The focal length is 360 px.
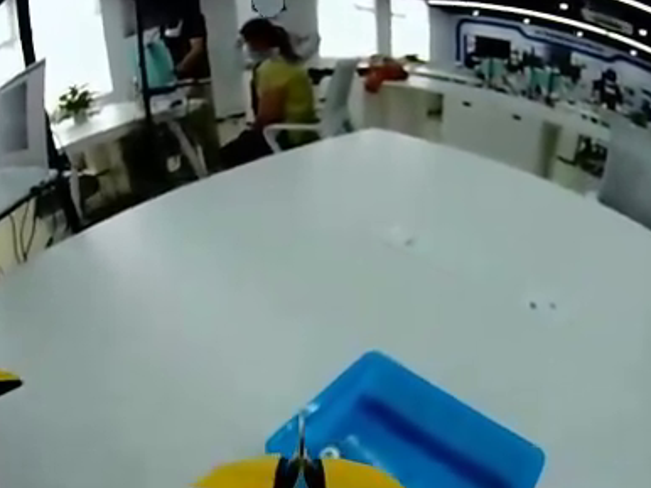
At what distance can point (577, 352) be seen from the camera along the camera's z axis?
331mm

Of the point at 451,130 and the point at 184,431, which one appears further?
the point at 451,130

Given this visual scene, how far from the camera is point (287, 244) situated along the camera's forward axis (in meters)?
0.52

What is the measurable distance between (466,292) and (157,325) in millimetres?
375

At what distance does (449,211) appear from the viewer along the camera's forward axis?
2.013ft

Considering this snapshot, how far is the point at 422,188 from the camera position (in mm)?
700

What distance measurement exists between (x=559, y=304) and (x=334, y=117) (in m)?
1.60

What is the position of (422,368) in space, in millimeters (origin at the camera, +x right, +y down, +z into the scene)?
(96, 119, 323)

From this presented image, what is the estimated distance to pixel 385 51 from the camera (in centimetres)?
562.7

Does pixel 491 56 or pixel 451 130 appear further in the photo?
pixel 491 56

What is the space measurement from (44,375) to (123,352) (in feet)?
0.35

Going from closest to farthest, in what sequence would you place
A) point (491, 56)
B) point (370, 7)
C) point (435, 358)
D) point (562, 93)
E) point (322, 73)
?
point (435, 358)
point (322, 73)
point (562, 93)
point (491, 56)
point (370, 7)

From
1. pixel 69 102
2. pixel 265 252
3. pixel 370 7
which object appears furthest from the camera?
pixel 370 7

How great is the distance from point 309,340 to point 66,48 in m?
4.38

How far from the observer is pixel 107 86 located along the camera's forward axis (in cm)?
335.0

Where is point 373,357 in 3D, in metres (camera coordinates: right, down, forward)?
(0.039, 0.089, 0.272)

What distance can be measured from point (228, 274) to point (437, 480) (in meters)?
0.35

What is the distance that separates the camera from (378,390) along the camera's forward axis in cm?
27.7

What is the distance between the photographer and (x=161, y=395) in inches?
11.33

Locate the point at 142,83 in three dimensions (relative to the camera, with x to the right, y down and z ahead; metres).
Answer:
(-0.830, -0.779, 1.398)

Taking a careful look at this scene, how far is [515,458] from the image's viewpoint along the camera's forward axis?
0.658ft

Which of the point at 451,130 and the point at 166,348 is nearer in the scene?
the point at 166,348

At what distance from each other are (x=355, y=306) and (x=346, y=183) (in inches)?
14.41
